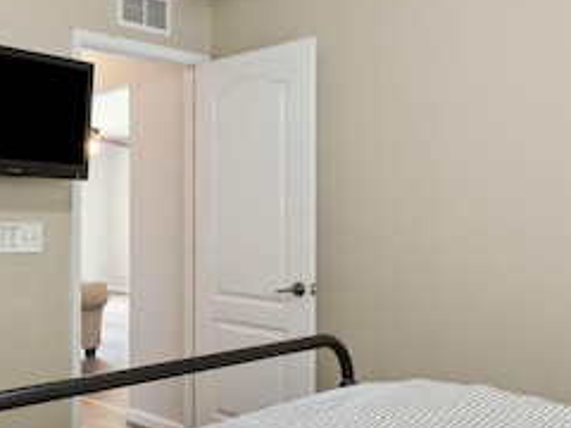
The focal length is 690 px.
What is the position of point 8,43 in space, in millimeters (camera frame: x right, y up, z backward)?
(-1197, 737, -2792)

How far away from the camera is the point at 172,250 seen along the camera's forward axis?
3896 millimetres

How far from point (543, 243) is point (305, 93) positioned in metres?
1.13

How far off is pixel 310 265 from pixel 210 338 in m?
0.73

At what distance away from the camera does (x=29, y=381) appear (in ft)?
9.43

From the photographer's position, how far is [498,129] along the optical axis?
2.87m

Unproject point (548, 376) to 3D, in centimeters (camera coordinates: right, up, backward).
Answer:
(92, -59, -275)

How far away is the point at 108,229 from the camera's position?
10219 mm

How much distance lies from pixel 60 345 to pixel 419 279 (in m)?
1.58

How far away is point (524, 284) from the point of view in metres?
2.80

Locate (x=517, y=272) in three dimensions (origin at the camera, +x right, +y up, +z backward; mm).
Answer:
(834, -219, -2816)

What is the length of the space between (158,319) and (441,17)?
2.20 m

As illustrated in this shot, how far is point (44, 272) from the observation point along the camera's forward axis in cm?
293

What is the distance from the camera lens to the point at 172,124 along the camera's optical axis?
3878 millimetres

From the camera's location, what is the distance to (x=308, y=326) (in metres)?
3.09

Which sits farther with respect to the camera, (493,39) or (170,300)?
(170,300)

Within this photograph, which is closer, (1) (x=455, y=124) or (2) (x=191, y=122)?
(1) (x=455, y=124)

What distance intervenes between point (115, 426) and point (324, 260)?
5.66 feet

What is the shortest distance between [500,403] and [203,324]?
1889mm

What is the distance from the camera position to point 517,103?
2.82m

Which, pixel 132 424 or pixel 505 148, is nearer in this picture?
pixel 505 148
